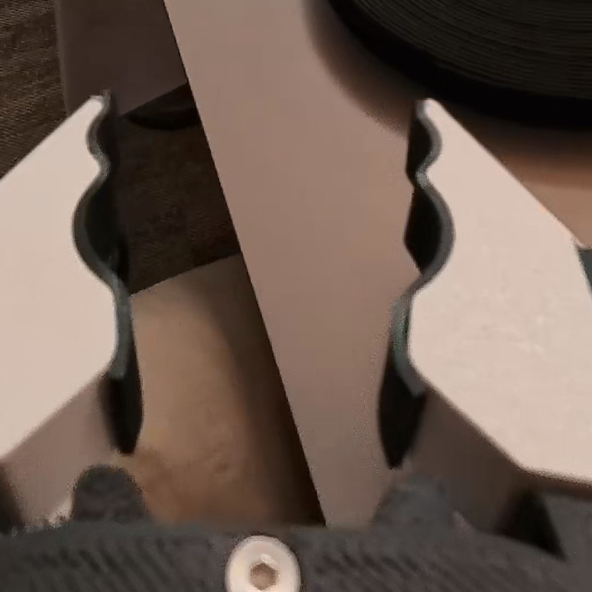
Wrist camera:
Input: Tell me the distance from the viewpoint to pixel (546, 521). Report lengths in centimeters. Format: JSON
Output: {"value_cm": 6.8}
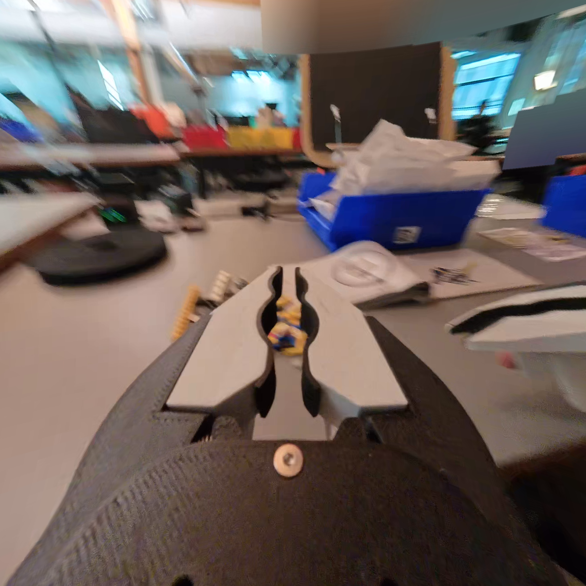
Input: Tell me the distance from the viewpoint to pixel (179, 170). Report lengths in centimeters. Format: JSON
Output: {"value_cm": 184.6}
